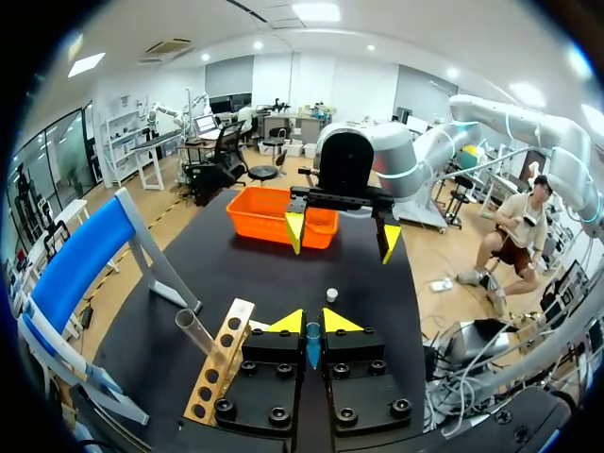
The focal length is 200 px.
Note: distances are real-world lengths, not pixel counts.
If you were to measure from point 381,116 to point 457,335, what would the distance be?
4.92m

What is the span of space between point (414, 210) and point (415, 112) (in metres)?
3.59

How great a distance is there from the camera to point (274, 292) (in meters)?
0.42

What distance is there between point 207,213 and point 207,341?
553mm

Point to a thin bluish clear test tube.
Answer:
(311,344)

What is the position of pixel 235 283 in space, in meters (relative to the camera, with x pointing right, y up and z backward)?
(-0.173, -0.107, -0.423)

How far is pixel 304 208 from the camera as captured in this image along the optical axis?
0.23m

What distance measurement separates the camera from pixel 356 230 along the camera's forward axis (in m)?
0.61

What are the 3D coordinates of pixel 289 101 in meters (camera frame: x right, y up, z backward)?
(-0.585, 3.479, -4.293)

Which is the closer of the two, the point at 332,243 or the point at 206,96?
the point at 332,243

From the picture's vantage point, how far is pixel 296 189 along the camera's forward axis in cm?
24.8

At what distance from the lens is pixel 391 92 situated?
3.67 metres

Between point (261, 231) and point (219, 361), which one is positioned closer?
point (219, 361)

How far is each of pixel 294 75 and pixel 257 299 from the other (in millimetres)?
5406

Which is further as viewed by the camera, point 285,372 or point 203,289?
point 203,289

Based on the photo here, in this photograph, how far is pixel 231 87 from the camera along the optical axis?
417.6cm

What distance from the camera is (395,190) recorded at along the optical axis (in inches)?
15.26

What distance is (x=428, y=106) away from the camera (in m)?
3.65
